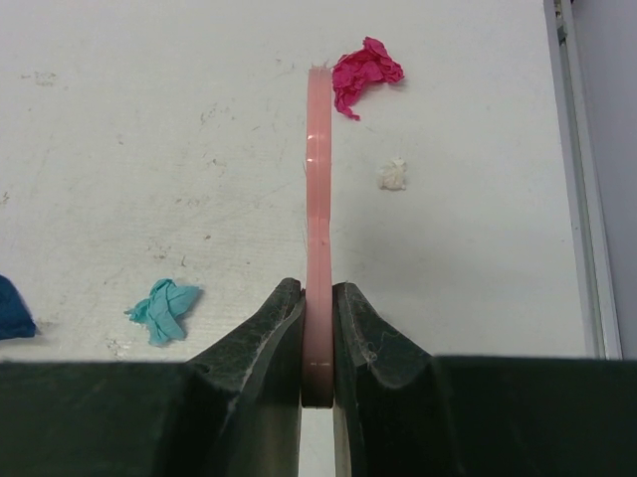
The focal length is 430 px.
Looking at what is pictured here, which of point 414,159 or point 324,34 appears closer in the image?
point 414,159

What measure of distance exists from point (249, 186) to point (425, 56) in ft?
0.738

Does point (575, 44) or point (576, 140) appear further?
point (575, 44)

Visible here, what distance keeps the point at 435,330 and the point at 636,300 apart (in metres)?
0.179

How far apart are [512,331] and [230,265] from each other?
0.761ft

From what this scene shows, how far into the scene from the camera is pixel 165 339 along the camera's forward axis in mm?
334

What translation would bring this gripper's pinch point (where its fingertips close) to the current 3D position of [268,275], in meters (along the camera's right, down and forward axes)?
(-0.041, 0.013, 0.208)

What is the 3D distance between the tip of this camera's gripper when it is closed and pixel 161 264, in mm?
250

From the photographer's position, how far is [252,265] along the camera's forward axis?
0.360 metres

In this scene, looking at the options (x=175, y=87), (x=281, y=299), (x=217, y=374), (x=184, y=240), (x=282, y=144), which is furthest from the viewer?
(x=175, y=87)

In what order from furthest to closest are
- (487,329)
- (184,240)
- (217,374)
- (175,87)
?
(175,87) > (184,240) > (487,329) > (217,374)

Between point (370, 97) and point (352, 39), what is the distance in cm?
7.7

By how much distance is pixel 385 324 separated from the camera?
0.327 ft

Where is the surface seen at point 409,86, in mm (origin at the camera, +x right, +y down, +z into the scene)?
(90, -149, 422)

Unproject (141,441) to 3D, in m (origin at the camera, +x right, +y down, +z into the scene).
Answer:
(-0.012, 0.014, 0.029)

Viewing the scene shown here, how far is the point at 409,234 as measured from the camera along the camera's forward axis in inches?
14.44

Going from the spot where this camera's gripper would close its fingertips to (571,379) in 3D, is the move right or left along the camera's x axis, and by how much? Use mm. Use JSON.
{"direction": "right", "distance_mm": 19}

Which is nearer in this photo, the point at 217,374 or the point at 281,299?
the point at 217,374

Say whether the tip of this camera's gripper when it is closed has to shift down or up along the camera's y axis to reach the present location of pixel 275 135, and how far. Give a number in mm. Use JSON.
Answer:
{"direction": "up", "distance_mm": 114}

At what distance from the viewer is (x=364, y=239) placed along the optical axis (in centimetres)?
36.6

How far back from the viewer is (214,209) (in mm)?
380

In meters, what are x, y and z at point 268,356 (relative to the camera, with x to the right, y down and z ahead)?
(-0.009, 0.021, 0.079)

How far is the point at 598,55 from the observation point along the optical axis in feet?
1.437

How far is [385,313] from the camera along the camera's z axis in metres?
0.343

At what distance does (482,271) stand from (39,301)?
364 mm

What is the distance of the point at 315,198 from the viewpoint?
164mm

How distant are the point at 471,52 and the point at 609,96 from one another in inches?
5.56
